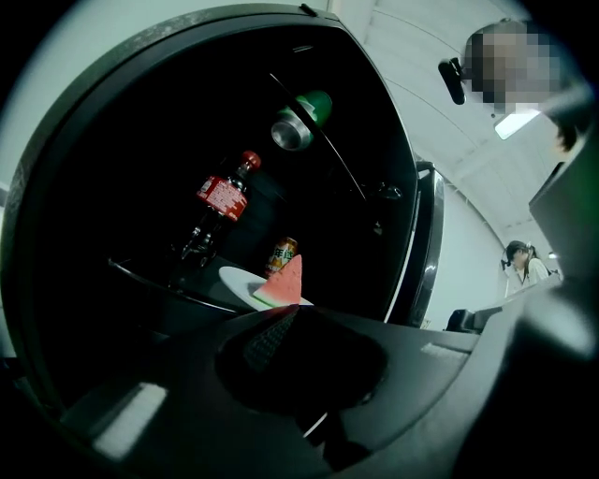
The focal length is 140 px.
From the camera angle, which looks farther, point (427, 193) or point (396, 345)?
point (427, 193)

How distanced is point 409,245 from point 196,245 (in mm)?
320

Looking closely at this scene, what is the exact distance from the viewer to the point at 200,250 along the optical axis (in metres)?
0.135

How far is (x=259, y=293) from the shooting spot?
0.144 metres

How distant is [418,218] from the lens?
0.733 ft

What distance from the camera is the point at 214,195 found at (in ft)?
0.433

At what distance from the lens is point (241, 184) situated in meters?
0.152

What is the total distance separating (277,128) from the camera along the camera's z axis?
0.156 m

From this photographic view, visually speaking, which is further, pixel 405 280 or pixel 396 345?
pixel 405 280

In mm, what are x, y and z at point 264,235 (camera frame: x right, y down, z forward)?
(-94, -4, 366)

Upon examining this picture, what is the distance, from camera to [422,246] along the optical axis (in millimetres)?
204

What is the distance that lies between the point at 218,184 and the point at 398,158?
321 mm

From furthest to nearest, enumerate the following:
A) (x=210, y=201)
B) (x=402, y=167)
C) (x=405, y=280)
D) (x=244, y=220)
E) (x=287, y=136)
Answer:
(x=244, y=220) > (x=402, y=167) > (x=405, y=280) > (x=287, y=136) > (x=210, y=201)

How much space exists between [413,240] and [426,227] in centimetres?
3.5

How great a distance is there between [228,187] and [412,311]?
12.37 inches

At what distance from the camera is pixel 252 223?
1.127 feet

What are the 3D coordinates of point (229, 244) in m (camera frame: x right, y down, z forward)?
(-0.159, 0.018, 0.301)

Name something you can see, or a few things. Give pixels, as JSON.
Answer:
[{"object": "plate", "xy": [240, 280]}]
